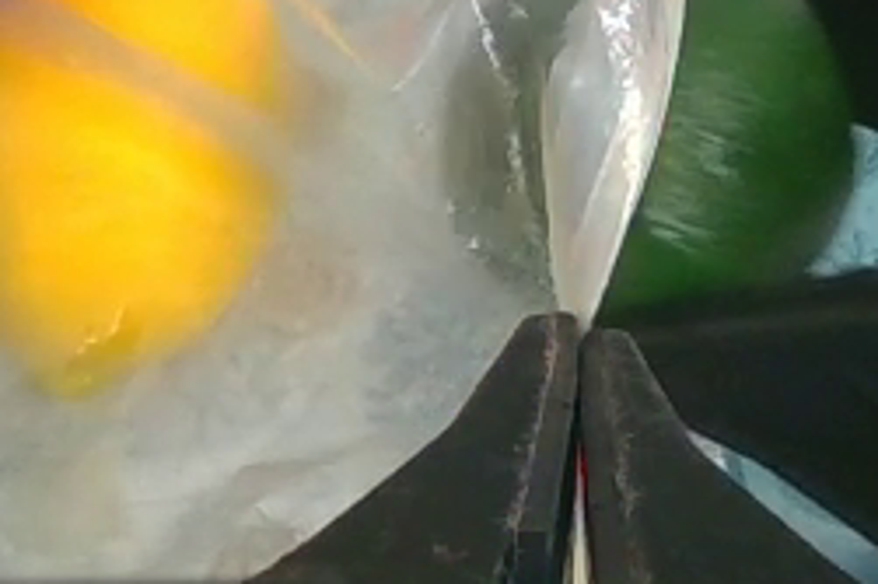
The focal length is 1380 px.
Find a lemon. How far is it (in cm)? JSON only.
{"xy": [92, 211], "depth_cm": 24.2}
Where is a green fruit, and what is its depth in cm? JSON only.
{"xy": [750, 176], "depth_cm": 19.9}
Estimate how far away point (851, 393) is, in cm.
18.3
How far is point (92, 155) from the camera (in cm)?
24.2
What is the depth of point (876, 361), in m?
0.178
